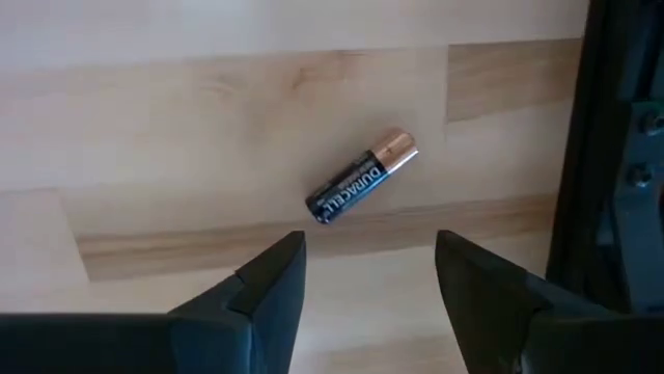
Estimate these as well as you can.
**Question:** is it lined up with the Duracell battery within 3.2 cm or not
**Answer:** Yes.

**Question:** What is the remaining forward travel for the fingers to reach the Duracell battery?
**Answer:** 4 cm.

